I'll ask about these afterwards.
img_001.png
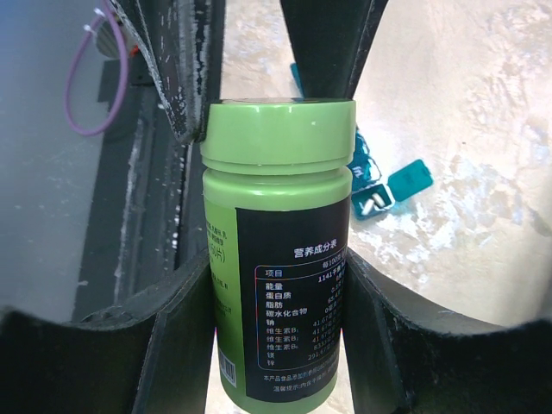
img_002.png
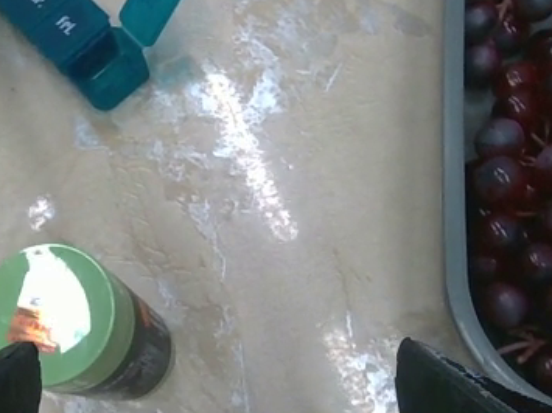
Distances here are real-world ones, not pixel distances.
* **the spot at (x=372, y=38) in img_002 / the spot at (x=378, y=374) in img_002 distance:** 0.183 m.
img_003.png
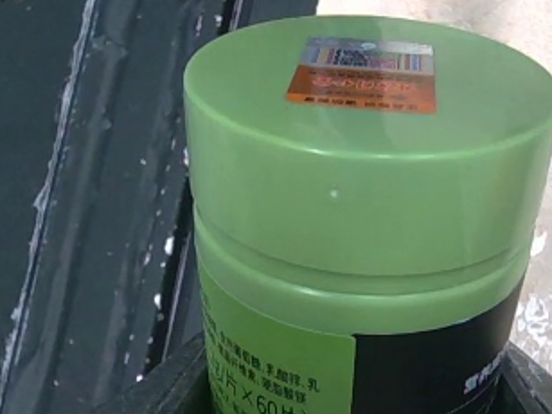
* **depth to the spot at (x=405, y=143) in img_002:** 0.329 m.
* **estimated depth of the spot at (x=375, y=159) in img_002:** 0.327 m.
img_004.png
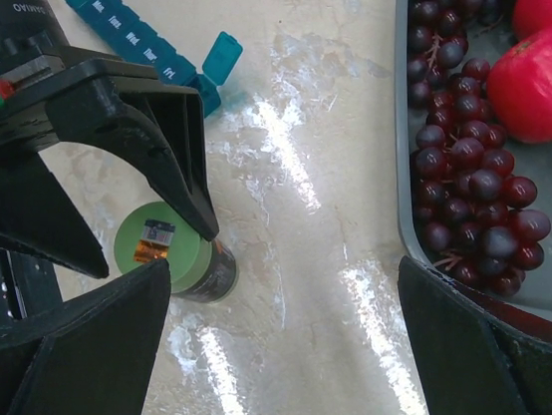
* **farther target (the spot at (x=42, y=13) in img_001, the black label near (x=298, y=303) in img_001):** The spot at (x=42, y=13) in img_001.
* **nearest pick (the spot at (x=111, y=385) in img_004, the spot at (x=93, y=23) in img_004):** The spot at (x=111, y=385) in img_004.
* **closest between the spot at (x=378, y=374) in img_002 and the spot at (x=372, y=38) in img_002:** The spot at (x=378, y=374) in img_002.
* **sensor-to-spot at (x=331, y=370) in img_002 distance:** 0.288 m.
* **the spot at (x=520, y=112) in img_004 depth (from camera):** 0.273 m.
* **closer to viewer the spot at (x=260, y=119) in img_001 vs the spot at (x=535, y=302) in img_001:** The spot at (x=260, y=119) in img_001.
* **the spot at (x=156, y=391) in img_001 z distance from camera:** 0.071 m.
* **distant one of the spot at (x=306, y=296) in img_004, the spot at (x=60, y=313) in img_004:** The spot at (x=306, y=296) in img_004.
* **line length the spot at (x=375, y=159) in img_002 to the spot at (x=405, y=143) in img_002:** 0.017 m.
